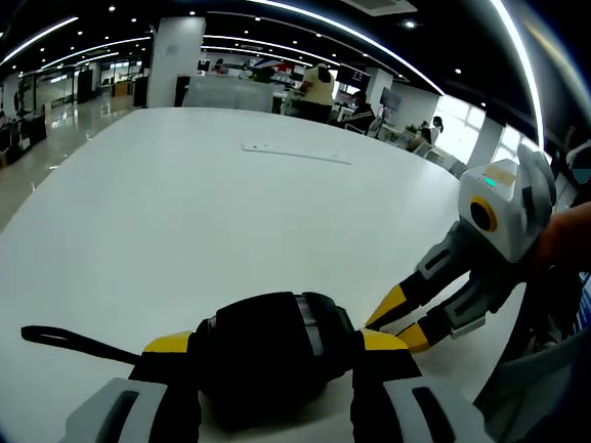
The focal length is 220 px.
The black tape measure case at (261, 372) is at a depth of 7.1 cm.
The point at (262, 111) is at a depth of 108.8 cm.
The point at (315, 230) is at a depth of 28.0 cm.
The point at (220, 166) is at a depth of 36.2 cm.
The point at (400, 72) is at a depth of 471.2 cm.
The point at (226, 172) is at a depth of 34.8 cm.
